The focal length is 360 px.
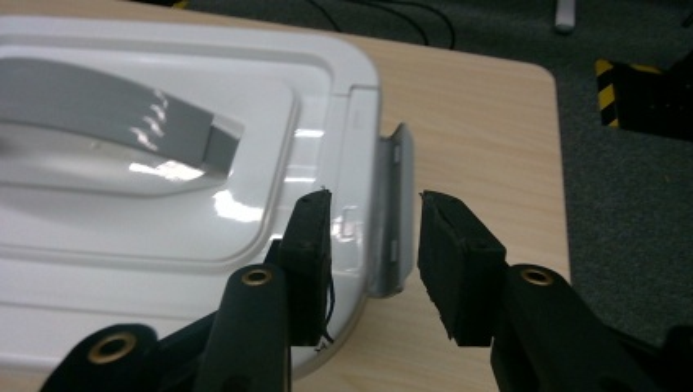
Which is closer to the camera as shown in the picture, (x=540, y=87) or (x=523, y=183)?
(x=523, y=183)

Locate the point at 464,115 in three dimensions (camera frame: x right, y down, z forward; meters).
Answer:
(0.115, -0.078, 0.343)

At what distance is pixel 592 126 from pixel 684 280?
0.530m

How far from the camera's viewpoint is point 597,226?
3.316ft

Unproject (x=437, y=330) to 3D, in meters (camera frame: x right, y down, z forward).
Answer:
(0.062, 0.091, 0.239)

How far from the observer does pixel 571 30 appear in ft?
4.706

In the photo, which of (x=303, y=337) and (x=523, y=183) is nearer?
(x=303, y=337)

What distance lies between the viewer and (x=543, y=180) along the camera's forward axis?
303 mm

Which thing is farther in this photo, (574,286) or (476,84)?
(574,286)

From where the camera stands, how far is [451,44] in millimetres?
1410

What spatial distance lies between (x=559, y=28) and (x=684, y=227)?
0.888 meters

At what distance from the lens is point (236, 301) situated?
6.1 centimetres

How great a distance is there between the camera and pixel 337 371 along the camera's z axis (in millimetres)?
227

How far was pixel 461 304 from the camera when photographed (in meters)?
0.076

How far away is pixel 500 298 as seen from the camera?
7.2 centimetres

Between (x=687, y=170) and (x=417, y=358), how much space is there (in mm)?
1363

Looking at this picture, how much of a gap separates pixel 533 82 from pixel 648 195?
100.6 centimetres
